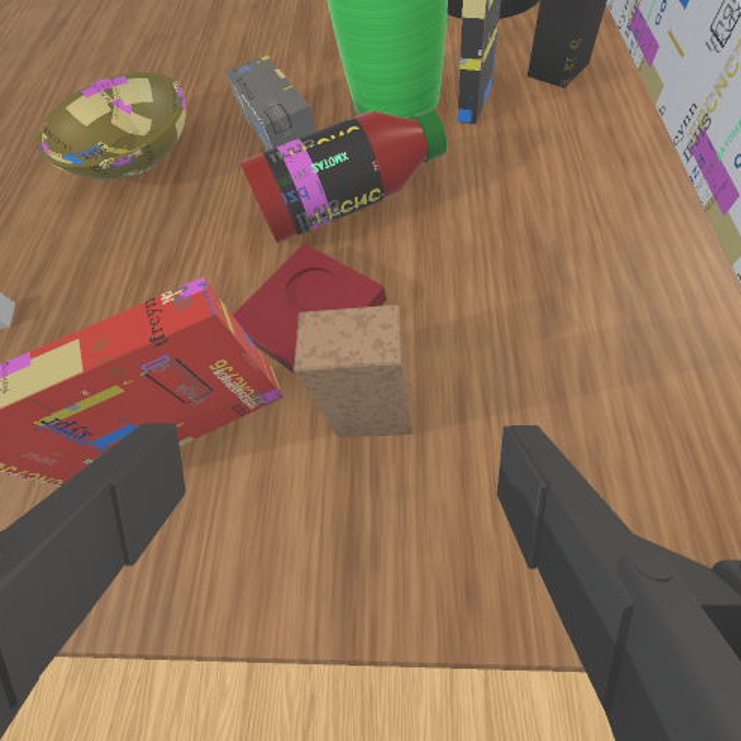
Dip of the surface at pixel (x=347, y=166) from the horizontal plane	49 deg
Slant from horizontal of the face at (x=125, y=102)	49 deg
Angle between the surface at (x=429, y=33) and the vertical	4 deg
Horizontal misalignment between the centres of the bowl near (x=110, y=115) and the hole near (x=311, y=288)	9.1 inches
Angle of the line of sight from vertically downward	27 deg
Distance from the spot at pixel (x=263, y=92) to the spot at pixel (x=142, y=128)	5.1 inches
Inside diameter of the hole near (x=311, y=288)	1.3 inches
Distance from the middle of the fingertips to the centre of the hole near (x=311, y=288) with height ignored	5.3 inches
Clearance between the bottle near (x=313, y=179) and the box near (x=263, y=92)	1.4 inches
